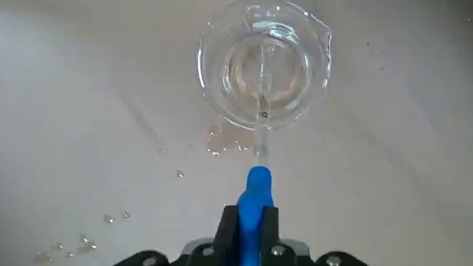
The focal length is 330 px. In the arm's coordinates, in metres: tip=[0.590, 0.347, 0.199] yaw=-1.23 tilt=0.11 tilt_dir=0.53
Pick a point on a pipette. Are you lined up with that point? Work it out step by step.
Pipette: pixel (254, 196)
Going straight down, the gripper lands at: (267, 156)
Gap right in the picture: about 0.002 m
Gap up in the picture: about 0.013 m (measured parallel to the ground, though from here the point appears below the landing spot)
Picture right, in the arm's axes = (cos(yaw), sin(yaw)) = (cos(-1.23), sin(-1.23)) = (0.334, -0.942)
Picture up, in the arm's axes = (-sin(yaw), cos(yaw)) = (0.942, 0.334)
Move = gap right * picture right + gap up * picture up = 0.002 * (0.334, -0.942) + 0.013 * (0.942, 0.334) = (0.013, 0.002) m
Target = tip + move = (0.590, 0.347) + (0.013, 0.002) = (0.603, 0.349) m
Distance to move = sqrt(0.013^2 + 0.002^2) = 0.013 m
Lined up (within 0.02 m)? 0.013 < 0.02, so yes
